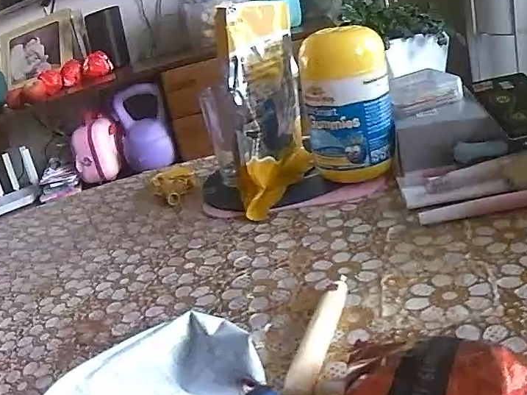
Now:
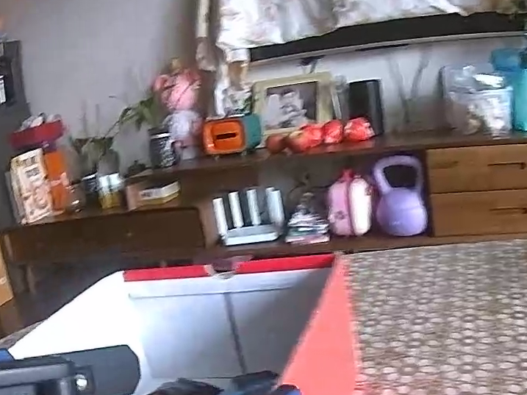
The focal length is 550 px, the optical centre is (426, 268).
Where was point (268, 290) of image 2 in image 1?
out of view
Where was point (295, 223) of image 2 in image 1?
[47, 181]
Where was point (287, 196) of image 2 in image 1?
[43, 152]
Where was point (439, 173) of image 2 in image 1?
[178, 96]
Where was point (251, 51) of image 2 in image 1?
out of view
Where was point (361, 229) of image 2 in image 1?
[110, 172]
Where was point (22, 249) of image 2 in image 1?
out of view
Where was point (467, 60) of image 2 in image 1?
out of view
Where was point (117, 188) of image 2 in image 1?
out of view
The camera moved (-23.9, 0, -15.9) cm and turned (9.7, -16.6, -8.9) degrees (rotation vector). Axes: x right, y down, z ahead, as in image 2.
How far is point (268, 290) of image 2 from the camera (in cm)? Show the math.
In image 1: out of view, so can't triangulate
Depth by eye ≈ 41.5 cm
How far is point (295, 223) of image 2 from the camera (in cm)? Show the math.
In image 1: (47, 181)
Lens distortion: too large to triangulate
Depth by eye ≈ 186.3 cm
